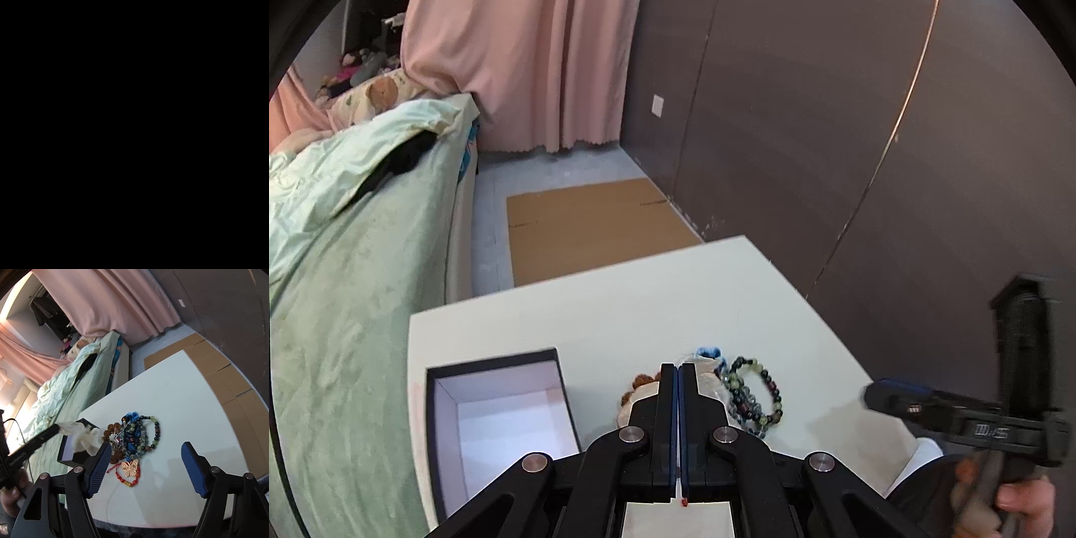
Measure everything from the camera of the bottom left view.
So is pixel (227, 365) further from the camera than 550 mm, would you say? yes
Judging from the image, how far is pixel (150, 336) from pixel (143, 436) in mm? 1725 mm or so.
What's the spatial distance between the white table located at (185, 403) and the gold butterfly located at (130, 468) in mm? Close to 152 mm.
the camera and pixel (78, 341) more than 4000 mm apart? no
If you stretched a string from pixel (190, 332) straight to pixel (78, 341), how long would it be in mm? It comes to 1584 mm.
